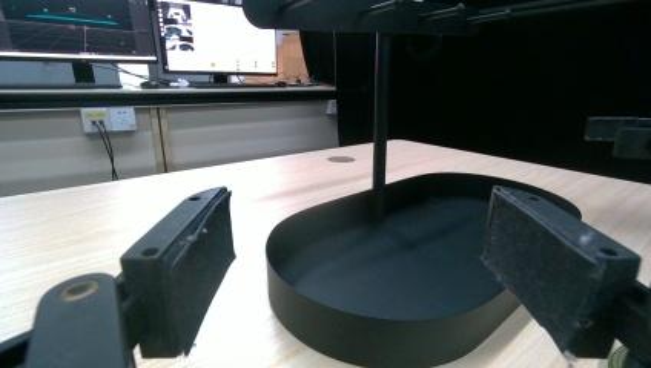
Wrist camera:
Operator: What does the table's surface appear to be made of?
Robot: Light wood or wood-look laminate
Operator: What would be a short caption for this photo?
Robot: Gripper facing a black tray stand
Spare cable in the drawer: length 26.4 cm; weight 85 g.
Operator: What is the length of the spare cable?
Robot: 26.4 cm
Operator: Let me know the depth of point (x=502, y=135). In inches, please. Roughly is fine. Tell me briefly.
Robot: It's roughly 39 in from the lens.
Operator: The tray at (x=361, y=338) to point (x=34, y=155), how far (inches)? Roughly is fine. Tell me briefly.
Robot: Somewhere around 56 in.
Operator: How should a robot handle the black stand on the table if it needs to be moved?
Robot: Grip it firmly and keep it upright so it doesn't tip over.
Operator: Which of point (x=444, y=101) and the tray at (x=361, y=338) is the camera farther from? Tell me briefly.
Robot: Point (x=444, y=101) is more distant.
Operator: Report the depth value at point (x=34, y=155). In inches, please. Roughly is fine. Tell me briefly.
Robot: About 45 in from the camera.
